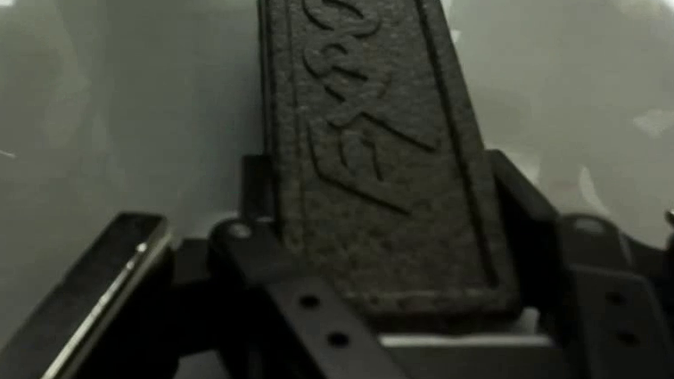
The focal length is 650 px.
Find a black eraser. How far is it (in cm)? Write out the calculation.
Location: (356, 48)
Endpoints: (270, 154), (471, 106)
Size in the image = √((471 − 270)² + (154 − 106)²) = 207 px
True size ≈ 4.9 cm
Depth = focal length × true size / size in the image = 650 × 4.9 / 207 = 15.4 cm
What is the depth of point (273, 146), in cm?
14.9
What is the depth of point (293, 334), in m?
0.087
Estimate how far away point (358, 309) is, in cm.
12.7
